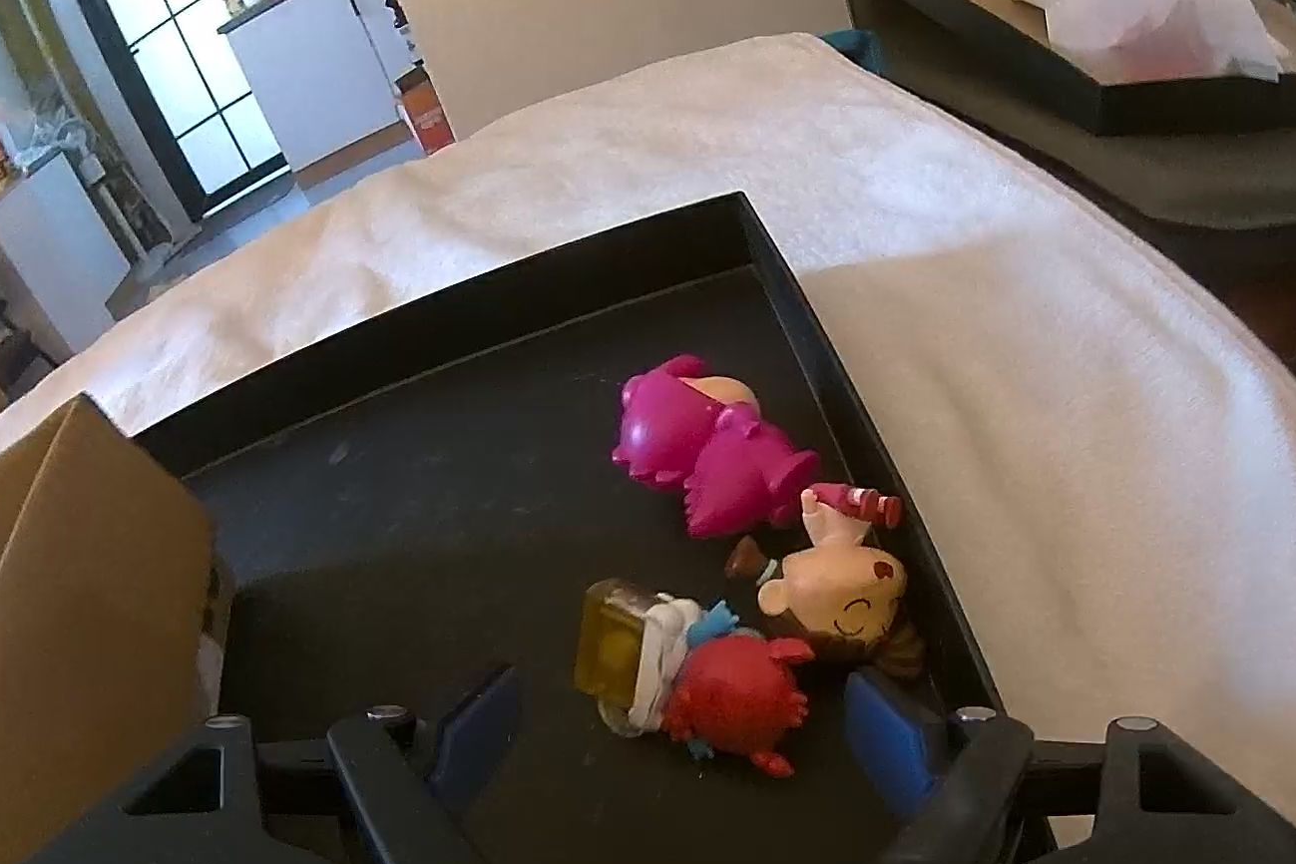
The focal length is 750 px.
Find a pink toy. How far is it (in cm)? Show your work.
Location: (751, 476)
Edges: (723, 534), (778, 428)
Apparent size = sqrt((778 - 723)^2 + (534 - 428)^2) = 119 px
Actual size ≈ 3.0 cm
Depth = focal length * actual size / apparent size = 750 * 3.0 / 119 = 18.9 cm
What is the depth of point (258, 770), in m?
0.074
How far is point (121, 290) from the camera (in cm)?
218.6
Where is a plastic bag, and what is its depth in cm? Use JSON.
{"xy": [1134, 12], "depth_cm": 31.1}
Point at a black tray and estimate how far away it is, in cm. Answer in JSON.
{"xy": [413, 490], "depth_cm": 24.7}
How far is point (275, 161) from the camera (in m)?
2.544
